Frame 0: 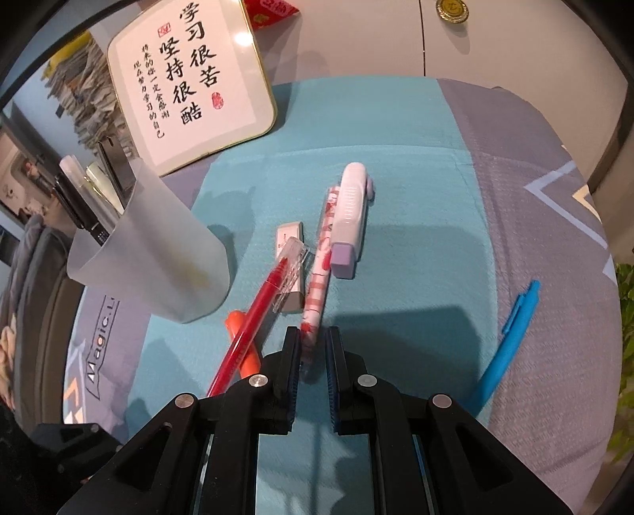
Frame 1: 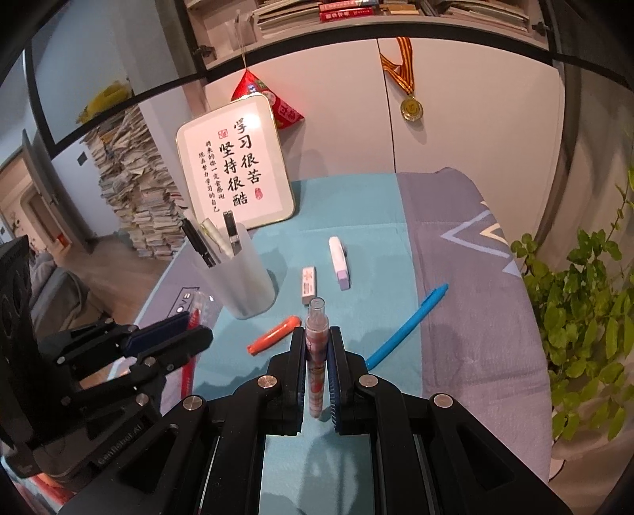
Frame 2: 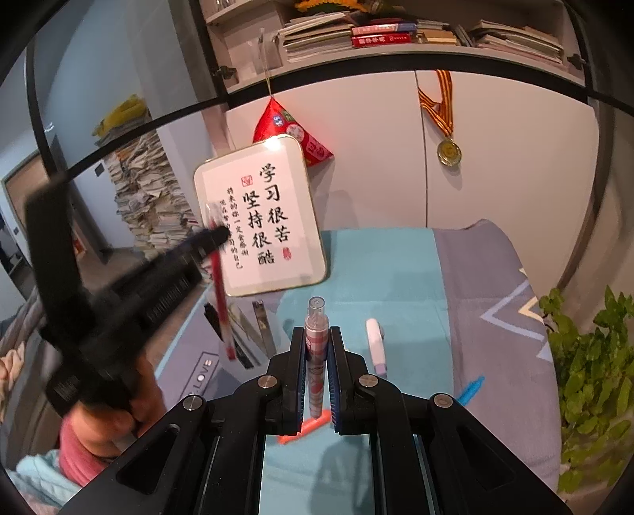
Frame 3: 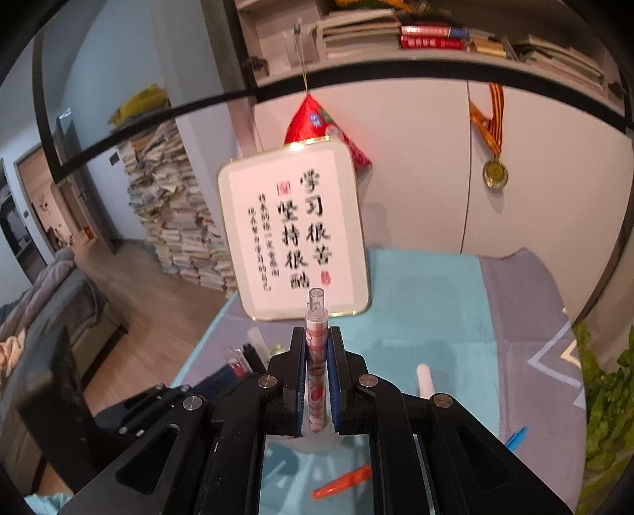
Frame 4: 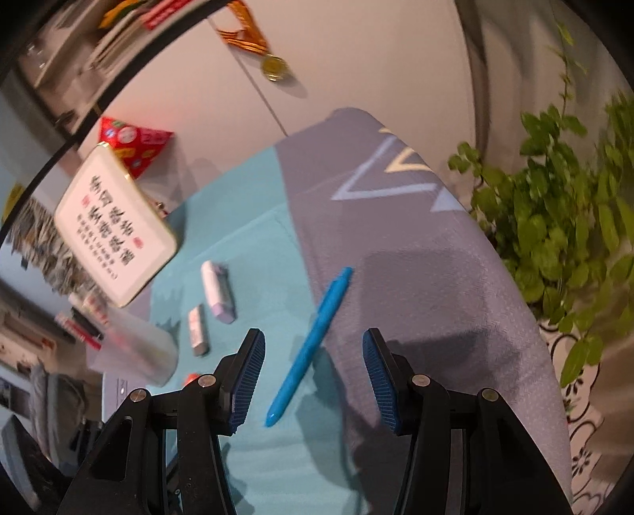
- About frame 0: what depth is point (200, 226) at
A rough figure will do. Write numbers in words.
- Fourteen centimetres
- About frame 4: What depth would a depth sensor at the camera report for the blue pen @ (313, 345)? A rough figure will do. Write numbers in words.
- Eighteen centimetres
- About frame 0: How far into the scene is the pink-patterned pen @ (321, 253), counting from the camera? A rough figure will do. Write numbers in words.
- Fourteen centimetres
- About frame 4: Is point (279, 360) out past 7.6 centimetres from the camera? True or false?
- True
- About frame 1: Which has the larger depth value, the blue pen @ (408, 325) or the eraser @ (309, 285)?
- The eraser
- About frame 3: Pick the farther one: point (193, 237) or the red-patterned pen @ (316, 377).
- Point (193, 237)
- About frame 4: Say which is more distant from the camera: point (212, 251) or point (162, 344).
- Point (212, 251)
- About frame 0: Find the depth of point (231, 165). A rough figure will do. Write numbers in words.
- Twenty-two centimetres
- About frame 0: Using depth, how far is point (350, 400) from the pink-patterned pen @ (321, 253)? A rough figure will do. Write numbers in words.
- Nine centimetres
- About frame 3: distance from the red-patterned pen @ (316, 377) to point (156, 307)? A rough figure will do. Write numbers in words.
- One hundred fifty-five centimetres
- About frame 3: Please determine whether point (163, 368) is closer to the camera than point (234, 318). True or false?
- False
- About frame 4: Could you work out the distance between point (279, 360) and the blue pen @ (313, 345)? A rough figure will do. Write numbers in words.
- Three centimetres
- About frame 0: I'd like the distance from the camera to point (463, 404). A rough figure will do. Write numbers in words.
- Ten centimetres
